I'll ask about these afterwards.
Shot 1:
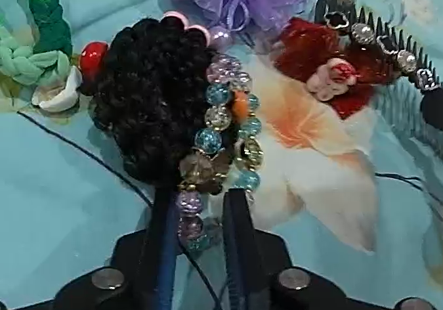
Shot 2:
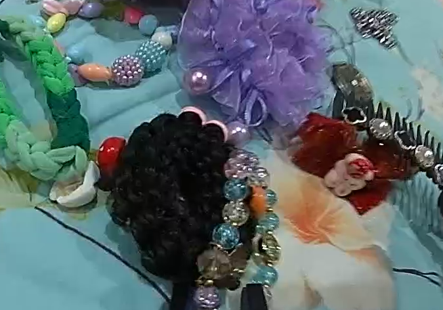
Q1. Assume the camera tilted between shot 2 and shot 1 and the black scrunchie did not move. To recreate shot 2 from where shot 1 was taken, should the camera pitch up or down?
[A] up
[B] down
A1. A

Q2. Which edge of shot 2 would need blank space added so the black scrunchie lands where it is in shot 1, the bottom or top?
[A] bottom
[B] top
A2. A

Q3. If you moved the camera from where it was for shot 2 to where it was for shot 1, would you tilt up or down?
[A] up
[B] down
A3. B

